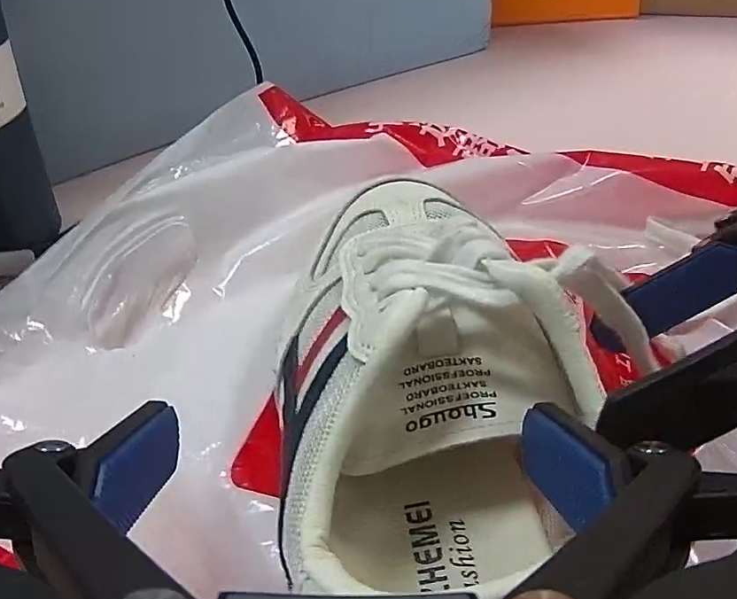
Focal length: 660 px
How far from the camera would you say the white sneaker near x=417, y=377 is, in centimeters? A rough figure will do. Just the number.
16

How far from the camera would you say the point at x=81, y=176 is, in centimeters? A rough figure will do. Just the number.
41

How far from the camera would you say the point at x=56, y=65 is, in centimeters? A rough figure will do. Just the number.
36

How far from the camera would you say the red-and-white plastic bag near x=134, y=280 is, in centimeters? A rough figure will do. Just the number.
28

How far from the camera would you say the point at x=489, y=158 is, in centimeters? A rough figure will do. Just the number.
33

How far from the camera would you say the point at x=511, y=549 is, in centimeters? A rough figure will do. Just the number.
16

